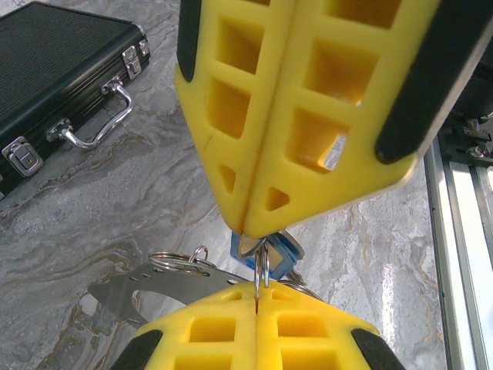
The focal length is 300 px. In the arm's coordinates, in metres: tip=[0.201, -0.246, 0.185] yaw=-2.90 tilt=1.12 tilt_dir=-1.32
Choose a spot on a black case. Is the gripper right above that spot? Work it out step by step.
Black case: pixel (60, 53)
Where the gripper would land: (254, 299)
Error right in the image ~ -0.244 m
Error up in the image ~ 0.331 m
Image right, in the arm's axes = (cos(yaw), sin(yaw)) = (cos(-2.90), sin(-2.90)) = (-0.971, -0.239)
Image up, in the arm's axes = (-sin(yaw), cos(yaw)) = (0.239, -0.971)
Move = error right * image right + error up * image up = -0.244 * (-0.971, -0.239) + 0.331 * (0.239, -0.971) = (0.316, -0.263) m
Target = tip + move = (0.201, -0.246) + (0.316, -0.263) = (0.517, -0.509) m
Distance to move = sqrt(0.316**2 + (-0.263)**2) = 0.411 m
Lined up (within 0.02 m)? 0.411 >= 0.02, so no
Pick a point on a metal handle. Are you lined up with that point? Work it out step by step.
Metal handle: pixel (62, 130)
Where the gripper would land: (254, 299)
Error right in the image ~ -0.219 m
Error up in the image ~ 0.230 m
Image right, in the arm's axes = (cos(yaw), sin(yaw)) = (cos(-2.90), sin(-2.90)) = (-0.971, -0.239)
Image up, in the arm's axes = (-sin(yaw), cos(yaw)) = (0.239, -0.971)
Move = error right * image right + error up * image up = -0.219 * (-0.971, -0.239) + 0.230 * (0.239, -0.971) = (0.268, -0.171) m
Target = tip + move = (0.201, -0.246) + (0.268, -0.171) = (0.469, -0.417) m
Distance to move = sqrt(0.268**2 + (-0.171)**2) = 0.318 m
Lined up (within 0.02 m)? 0.318 >= 0.02, so no
